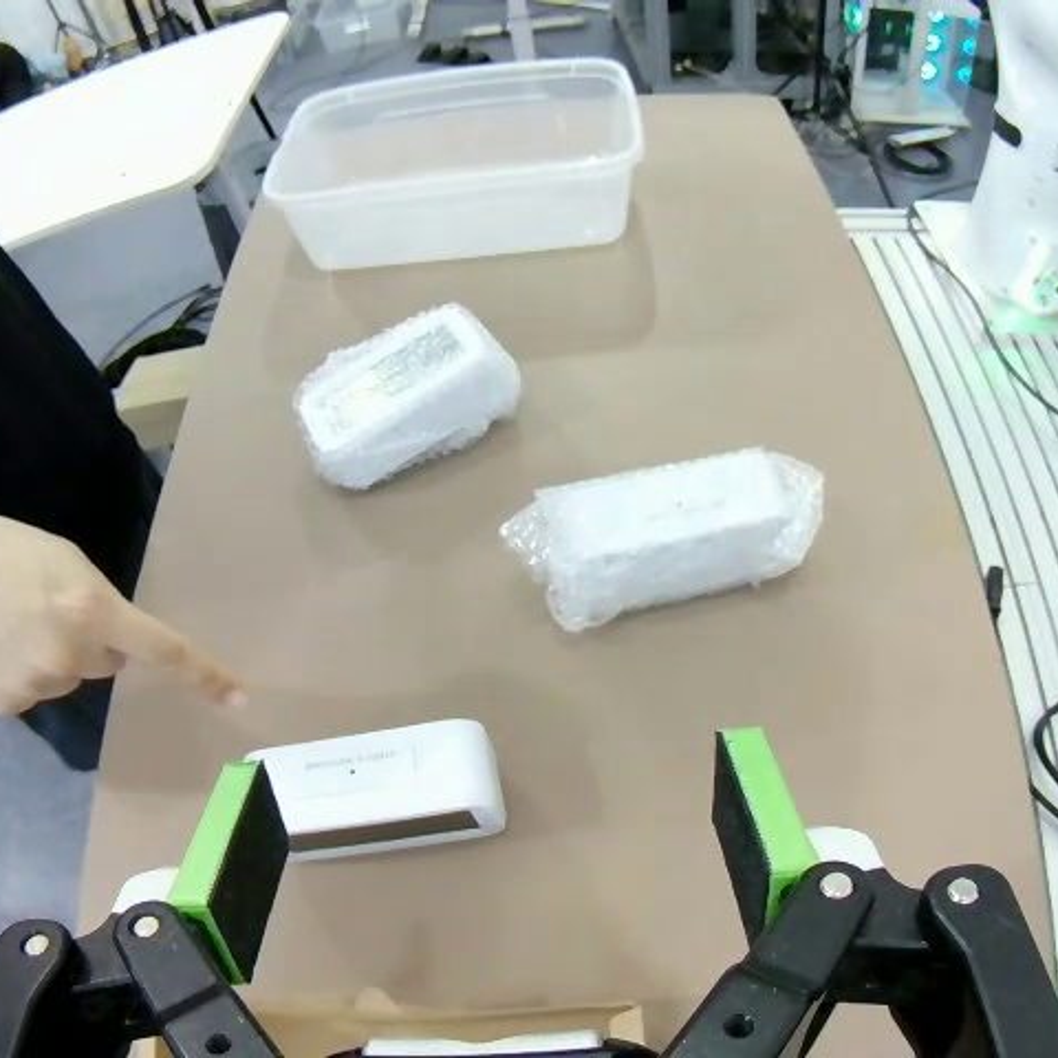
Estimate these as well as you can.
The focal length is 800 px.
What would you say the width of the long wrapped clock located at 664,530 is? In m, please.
About 0.083 meters.

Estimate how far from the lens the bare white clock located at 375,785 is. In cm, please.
About 38.6 centimeters.

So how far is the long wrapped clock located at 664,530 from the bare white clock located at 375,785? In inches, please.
About 8.1 inches.

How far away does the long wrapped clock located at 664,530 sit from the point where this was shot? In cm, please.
About 43.2 centimeters.

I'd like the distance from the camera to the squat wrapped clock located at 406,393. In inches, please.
About 21.0 inches.

